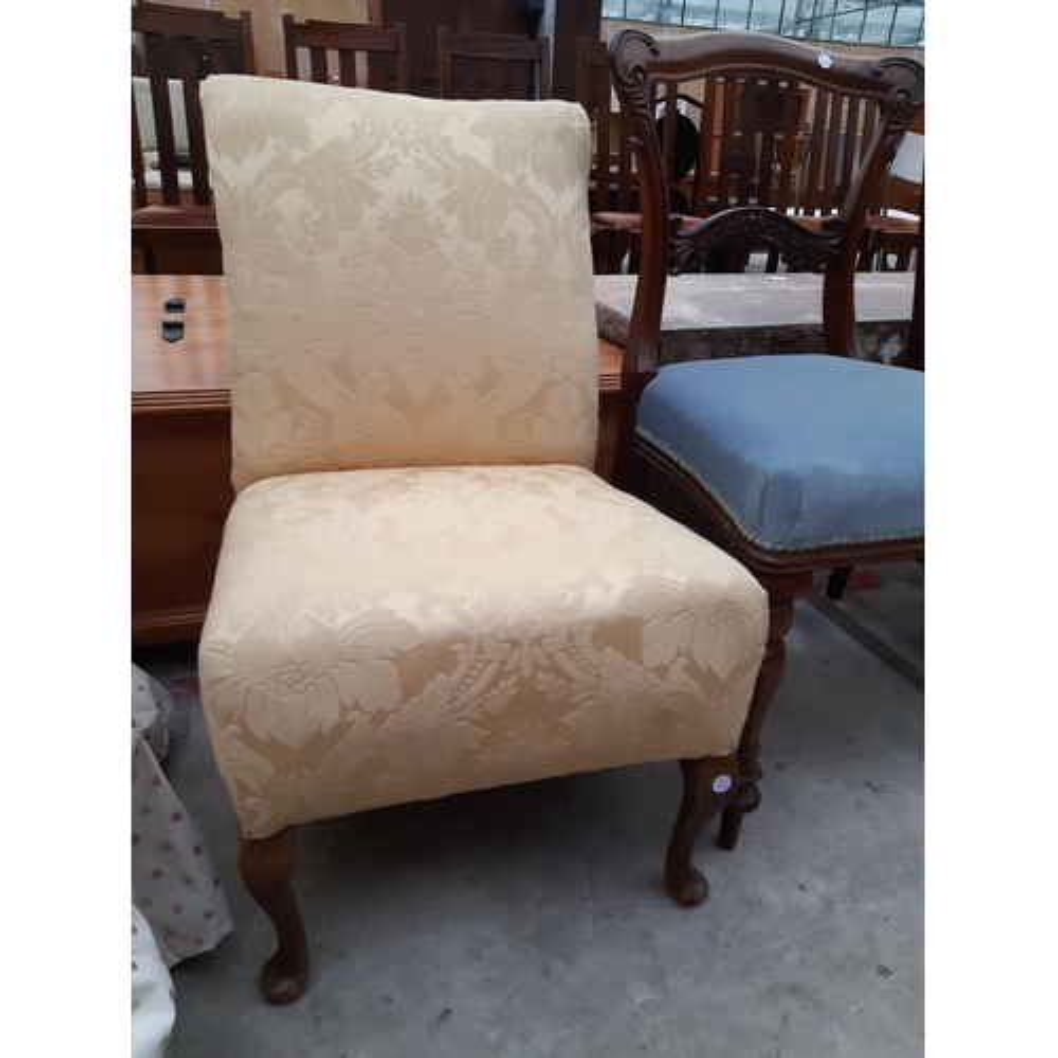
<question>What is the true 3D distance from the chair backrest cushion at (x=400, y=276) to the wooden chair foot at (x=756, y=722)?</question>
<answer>About 61.0 cm</answer>
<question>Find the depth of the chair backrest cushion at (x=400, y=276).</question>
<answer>About 119.2 cm</answer>
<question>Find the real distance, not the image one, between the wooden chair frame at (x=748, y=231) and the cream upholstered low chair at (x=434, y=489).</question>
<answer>About 54.7 cm</answer>
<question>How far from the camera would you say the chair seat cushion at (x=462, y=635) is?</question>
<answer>About 97.2 cm</answer>
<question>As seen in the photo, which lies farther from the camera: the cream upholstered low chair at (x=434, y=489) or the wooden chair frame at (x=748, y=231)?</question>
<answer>The wooden chair frame</answer>
